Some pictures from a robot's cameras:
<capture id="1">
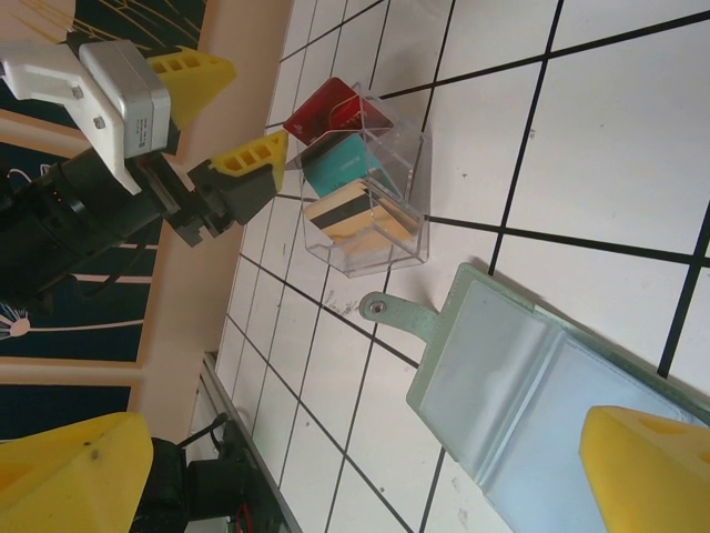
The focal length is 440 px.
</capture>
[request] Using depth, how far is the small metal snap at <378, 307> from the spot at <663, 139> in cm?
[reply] Around 17.8 centimeters.
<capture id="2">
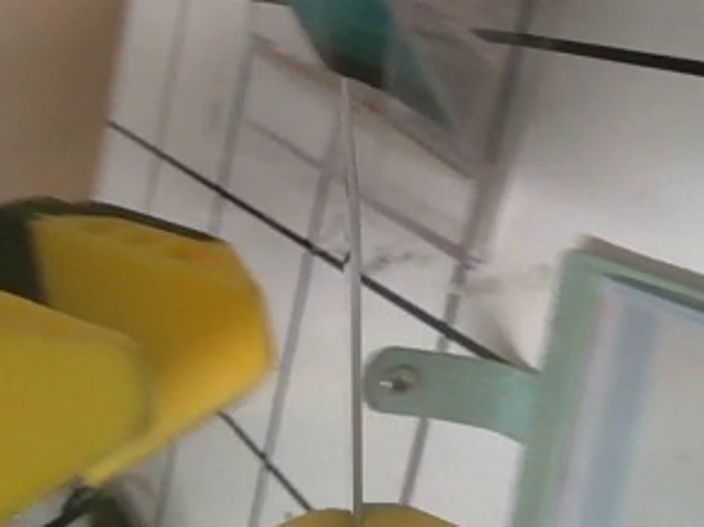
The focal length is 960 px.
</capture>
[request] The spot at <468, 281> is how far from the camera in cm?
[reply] Around 31.9 centimeters.
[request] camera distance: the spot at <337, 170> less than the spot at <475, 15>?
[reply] Nope.
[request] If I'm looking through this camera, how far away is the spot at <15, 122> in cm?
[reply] Around 69.5 centimeters.
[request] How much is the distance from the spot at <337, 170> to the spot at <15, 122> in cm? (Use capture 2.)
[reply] Around 39.3 centimeters.
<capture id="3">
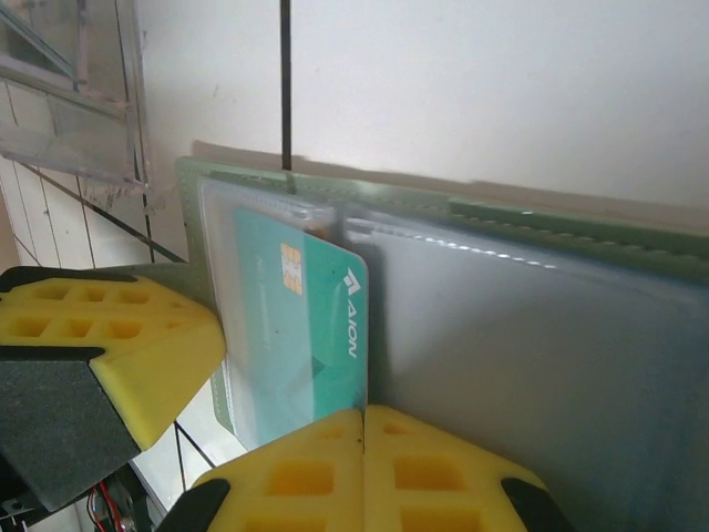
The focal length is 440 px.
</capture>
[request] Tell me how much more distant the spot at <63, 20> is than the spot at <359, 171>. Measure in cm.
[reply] Around 4.7 centimeters.
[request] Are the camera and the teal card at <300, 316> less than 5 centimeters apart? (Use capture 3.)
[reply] Nope.
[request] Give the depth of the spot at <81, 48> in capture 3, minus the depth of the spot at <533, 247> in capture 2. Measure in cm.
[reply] -14.8 centimeters.
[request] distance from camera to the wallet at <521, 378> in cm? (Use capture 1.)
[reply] Around 22.6 centimeters.
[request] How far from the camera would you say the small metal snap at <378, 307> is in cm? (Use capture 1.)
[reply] Around 29.4 centimeters.
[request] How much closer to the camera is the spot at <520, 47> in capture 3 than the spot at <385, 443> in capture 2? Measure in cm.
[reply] 28.9 centimeters.
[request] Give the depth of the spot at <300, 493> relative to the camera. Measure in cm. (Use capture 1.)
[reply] Around 41.1 centimeters.
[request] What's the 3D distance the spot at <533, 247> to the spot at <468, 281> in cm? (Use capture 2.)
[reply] Around 3.3 centimeters.
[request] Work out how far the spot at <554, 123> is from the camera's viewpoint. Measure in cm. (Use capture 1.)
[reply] Around 23.4 centimeters.
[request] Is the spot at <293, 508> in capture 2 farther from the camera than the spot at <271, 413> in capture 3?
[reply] Yep.
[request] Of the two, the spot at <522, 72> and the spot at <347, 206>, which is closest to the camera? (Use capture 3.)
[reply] The spot at <522, 72>.
